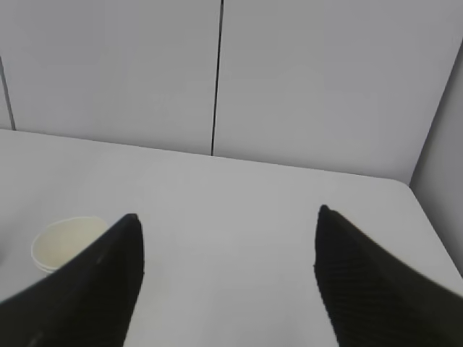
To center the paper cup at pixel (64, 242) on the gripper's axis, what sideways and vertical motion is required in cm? 16.7 cm to the left, 15.6 cm down
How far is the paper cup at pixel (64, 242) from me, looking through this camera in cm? 36.9 cm
